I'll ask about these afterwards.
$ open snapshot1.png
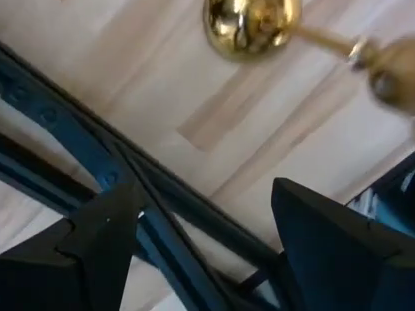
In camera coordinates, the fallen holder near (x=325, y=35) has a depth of 0.192 metres.
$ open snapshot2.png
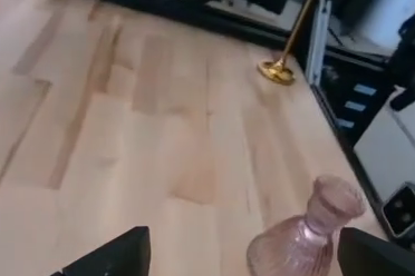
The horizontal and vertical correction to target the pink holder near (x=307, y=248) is 0.059 metres to the right and 0.085 metres down.
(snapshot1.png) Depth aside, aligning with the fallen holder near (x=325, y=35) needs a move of 0.077 metres to the right and 0.045 metres up.
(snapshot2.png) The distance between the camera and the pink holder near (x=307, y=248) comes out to 0.269 metres.
